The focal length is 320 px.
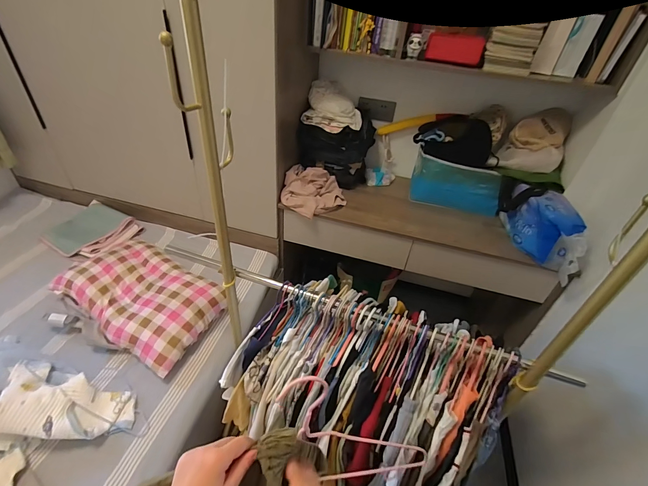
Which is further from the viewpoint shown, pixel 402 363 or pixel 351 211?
pixel 351 211

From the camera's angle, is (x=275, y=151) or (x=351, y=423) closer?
(x=351, y=423)

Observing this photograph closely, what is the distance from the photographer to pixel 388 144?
151.8cm

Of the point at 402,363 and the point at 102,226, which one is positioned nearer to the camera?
the point at 402,363

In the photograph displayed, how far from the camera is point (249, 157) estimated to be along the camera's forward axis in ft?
4.013

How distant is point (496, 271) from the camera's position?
132.7 centimetres

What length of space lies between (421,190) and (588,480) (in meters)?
1.109

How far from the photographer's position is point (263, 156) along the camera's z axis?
1217 mm

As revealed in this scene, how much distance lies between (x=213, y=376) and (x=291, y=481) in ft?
2.337

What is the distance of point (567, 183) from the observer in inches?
47.04

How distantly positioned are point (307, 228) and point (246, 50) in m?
0.691

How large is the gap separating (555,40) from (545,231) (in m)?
0.623

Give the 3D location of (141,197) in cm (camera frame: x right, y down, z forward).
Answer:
(-114.3, -28.5, 202.9)

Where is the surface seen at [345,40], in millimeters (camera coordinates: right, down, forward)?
(80, -732, 1169)

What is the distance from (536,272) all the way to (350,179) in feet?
2.686

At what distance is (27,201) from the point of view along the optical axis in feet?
5.497

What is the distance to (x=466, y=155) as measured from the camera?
128.4cm

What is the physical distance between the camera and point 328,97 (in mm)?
1365

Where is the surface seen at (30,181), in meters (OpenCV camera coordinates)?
(-1.485, -0.311, 1.636)

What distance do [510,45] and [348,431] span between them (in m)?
1.260

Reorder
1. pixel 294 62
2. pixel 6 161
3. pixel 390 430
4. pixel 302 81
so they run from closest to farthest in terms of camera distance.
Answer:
pixel 390 430 < pixel 294 62 < pixel 302 81 < pixel 6 161

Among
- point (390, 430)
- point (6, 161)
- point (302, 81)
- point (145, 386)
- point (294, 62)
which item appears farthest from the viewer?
point (6, 161)

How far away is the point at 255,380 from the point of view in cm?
83.8
